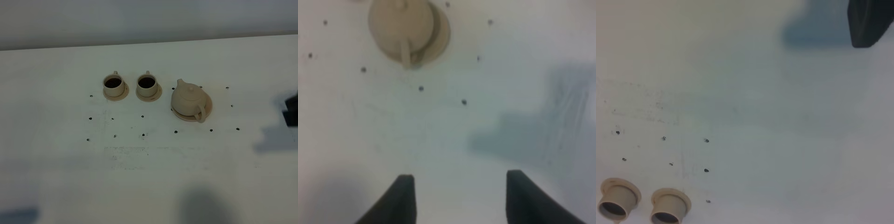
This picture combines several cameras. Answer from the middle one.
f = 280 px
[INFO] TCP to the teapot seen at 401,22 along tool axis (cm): 28
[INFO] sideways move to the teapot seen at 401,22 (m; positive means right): -0.06
